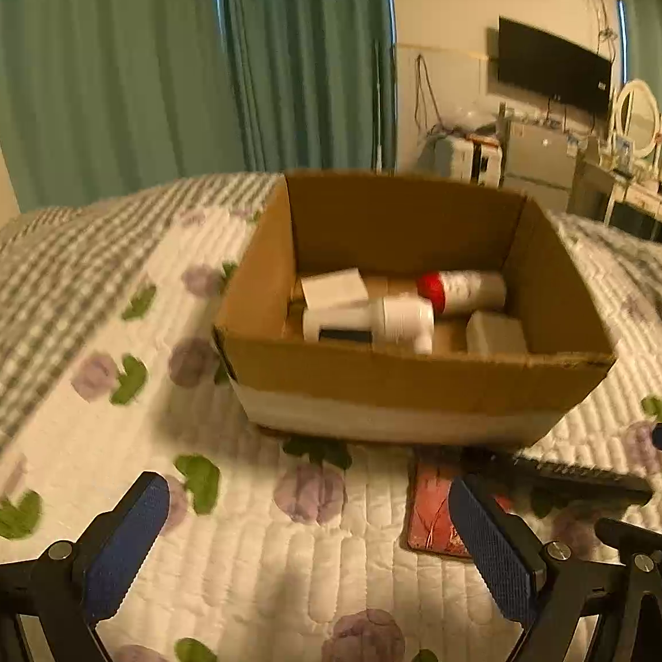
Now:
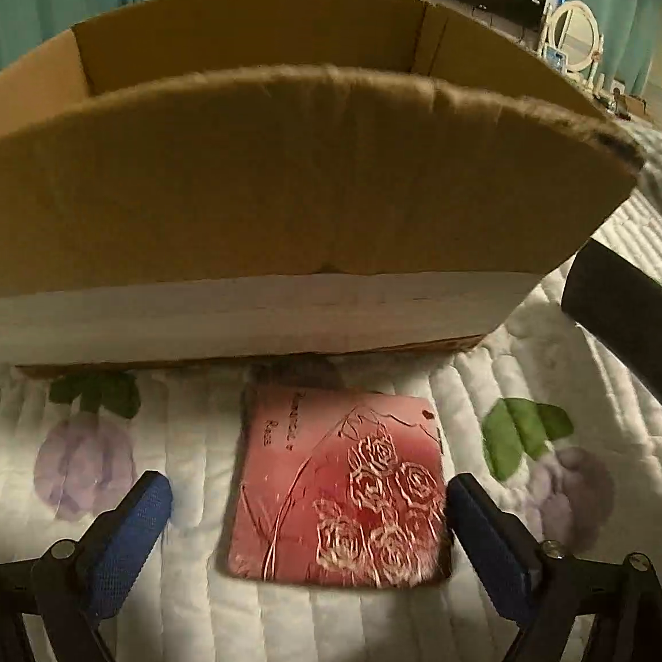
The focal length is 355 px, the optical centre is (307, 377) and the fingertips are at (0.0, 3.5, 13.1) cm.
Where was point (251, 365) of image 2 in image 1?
[412, 448]
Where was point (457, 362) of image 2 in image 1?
[522, 453]
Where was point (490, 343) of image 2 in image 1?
[542, 442]
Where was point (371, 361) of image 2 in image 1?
[475, 451]
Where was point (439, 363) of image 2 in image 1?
[512, 454]
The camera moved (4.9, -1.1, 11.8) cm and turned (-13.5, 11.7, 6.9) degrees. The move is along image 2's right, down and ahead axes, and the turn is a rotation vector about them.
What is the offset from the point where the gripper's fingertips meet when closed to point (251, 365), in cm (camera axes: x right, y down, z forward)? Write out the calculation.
Same point in image 1: (412, 448)
Lens distortion: too large to triangulate
Depth by eye ≈ 13.8 cm
Right of the camera = (x - centre x) × depth / focal length = (251 - 307) × 13.8 / 355 = -2.2 cm
Down from the camera = (y - centre y) × depth / focal length = (365 - 377) × 13.8 / 355 = -0.5 cm
From the fingertips = (right, down, depth) - fingertips = (-2.2, -0.5, 13.8) - (0.0, 3.5, 13.1) = (-2.2, -4.0, 0.7) cm
Between the fingers? no
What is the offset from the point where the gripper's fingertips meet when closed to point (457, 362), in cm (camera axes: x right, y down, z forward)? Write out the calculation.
Same point in image 1: (522, 453)
Lens distortion: too large to triangulate
Depth by eye ≈ 14.2 cm
Right of the camera ≈ 6.4 cm
Down from the camera ≈ -0.7 cm
From the fingertips = (right, down, depth) - fingertips = (6.4, -0.7, 14.2) - (0.0, 3.5, 13.1) = (6.4, -4.2, 1.1) cm
Between the fingers? no
